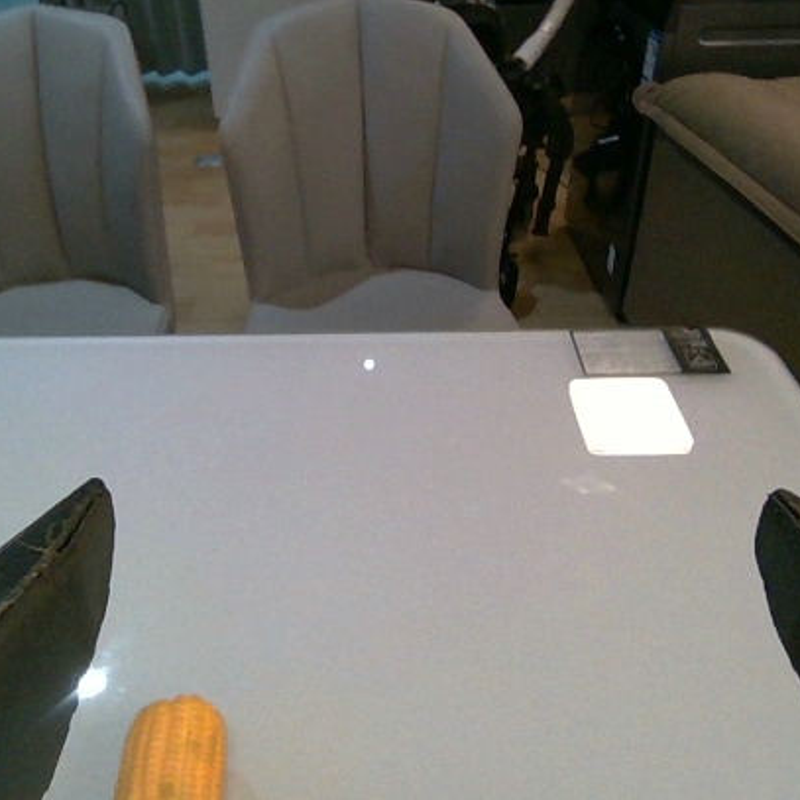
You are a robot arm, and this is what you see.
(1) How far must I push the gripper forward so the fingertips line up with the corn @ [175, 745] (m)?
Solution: 0.148 m
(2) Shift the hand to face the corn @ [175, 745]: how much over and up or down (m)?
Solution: 0.101 m to the left / 0.286 m down
